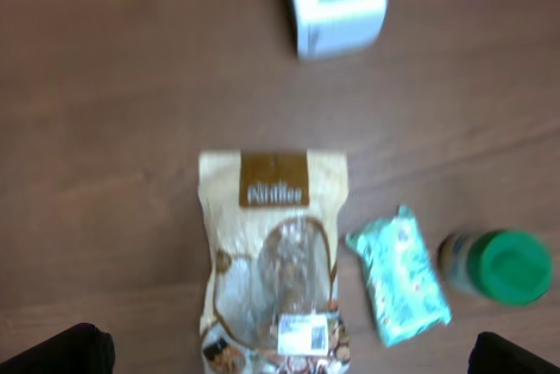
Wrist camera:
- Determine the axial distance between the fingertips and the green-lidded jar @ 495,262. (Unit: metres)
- Counting only the direction the gripper points, the green-lidded jar @ 495,262 is ahead of the jaw tips by 0.209 metres.
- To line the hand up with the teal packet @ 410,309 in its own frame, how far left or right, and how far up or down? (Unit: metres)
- To center the teal packet @ 410,309 on the tool axis, the gripper moves 0.123 metres right and 0.184 metres down.
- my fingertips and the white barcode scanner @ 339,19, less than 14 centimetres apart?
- No
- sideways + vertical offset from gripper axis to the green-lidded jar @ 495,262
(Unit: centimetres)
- To line the gripper up with the green-lidded jar @ 495,262 in its own frame, it should move 18.1 centimetres right and 11.5 centimetres down.
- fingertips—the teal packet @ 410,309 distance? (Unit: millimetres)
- The distance from the fingertips to the teal packet @ 410,309 is 320 millimetres.
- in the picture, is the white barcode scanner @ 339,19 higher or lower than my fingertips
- The white barcode scanner @ 339,19 is higher in the picture.
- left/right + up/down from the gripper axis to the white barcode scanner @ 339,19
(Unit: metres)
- In gripper coordinates, pointing the fingers straight at the white barcode scanner @ 339,19 calls for a shift of 0.049 metres right and 0.074 metres up.
